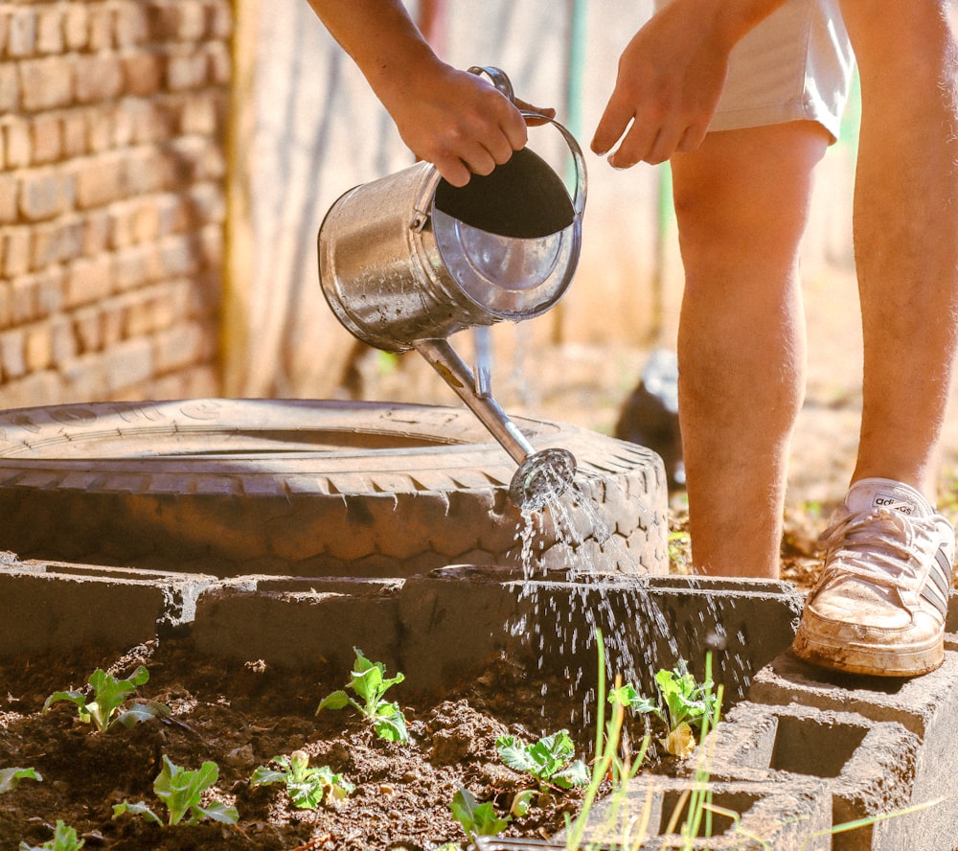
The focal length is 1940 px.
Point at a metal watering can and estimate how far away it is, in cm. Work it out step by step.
Position in the image: (460, 274)
Edges: (471, 71), (525, 508)
Size in the image = √((525 − 471)² + (508 − 71)²) = 440 px
Real size ≈ 45.6 cm
Depth = focal length × real size ÷ size in the image = 1940 × 45.6 ÷ 440 = 201.1 cm
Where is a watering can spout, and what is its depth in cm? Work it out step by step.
Position in the image: (532, 463)
Edges: (426, 340), (558, 495)
Size in the image = √((558 − 426)² + (495 − 340)²) = 204 px
Real size ≈ 20.3 cm
Depth = focal length × real size ÷ size in the image = 1940 × 20.3 ÷ 204 = 193.0 cm
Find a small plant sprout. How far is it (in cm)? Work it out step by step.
Position in the image: (111, 701)
Edges: (46, 700), (169, 707)
Size in the image = √((169 − 46)² + (707 − 700)²) = 123 px
Real size ≈ 10.7 cm
Depth = focal length × real size ÷ size in the image = 1940 × 10.7 ÷ 123 = 168.8 cm
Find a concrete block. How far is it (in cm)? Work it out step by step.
Position in the image: (586, 608)
Edges: (399, 616), (790, 628)
Size in the image = √((790 − 399)² + (628 − 616)²) = 391 px
Real size ≈ 37.0 cm
Depth = focal length × real size ÷ size in the image = 1940 × 37.0 ÷ 391 = 183.6 cm
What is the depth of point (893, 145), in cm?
191.4
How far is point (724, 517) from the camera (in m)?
2.260
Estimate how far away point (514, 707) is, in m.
1.788
